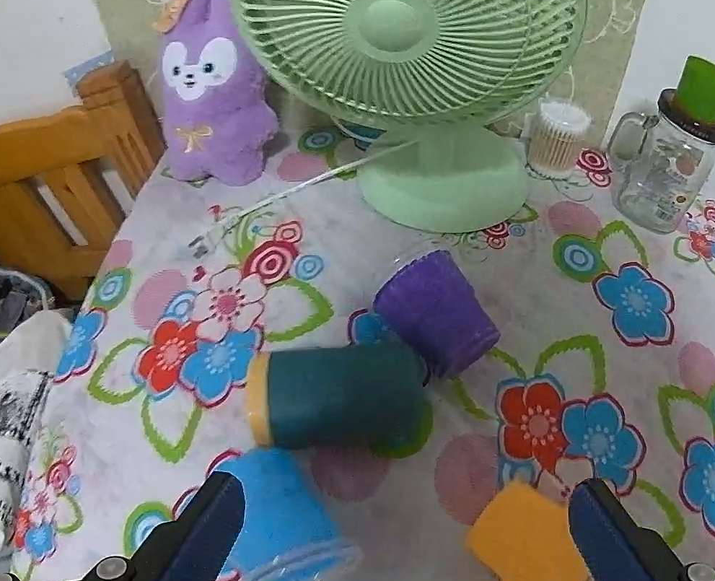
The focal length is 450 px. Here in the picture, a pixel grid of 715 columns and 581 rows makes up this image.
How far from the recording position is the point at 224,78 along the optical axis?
39.4cm

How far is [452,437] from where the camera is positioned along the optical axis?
295 mm

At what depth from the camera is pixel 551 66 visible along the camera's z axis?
24.3 centimetres

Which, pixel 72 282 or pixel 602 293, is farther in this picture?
pixel 72 282

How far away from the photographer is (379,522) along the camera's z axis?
264mm

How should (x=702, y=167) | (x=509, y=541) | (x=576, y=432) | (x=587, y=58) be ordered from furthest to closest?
(x=587, y=58) > (x=702, y=167) > (x=576, y=432) > (x=509, y=541)

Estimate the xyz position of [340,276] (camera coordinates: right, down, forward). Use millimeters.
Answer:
(-15, -13, 389)

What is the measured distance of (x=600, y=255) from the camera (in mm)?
380

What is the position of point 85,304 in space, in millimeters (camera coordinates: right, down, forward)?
(-289, 5, 407)

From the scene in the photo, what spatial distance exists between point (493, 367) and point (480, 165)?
21.7 centimetres

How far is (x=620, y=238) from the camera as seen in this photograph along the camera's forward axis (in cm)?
39.2

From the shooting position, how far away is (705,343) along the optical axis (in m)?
0.31

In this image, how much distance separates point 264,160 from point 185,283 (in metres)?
0.18

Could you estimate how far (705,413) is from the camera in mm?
275

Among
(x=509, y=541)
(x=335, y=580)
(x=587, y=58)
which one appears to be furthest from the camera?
(x=587, y=58)

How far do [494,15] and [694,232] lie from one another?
371 mm

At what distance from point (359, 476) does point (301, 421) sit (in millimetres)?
63

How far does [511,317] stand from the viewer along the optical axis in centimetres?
34.9

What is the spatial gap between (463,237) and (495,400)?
6.38 inches

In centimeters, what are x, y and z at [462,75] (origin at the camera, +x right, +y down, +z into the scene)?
(5.9, -13.3, 24.2)

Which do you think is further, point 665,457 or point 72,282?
point 72,282

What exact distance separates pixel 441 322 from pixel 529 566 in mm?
164
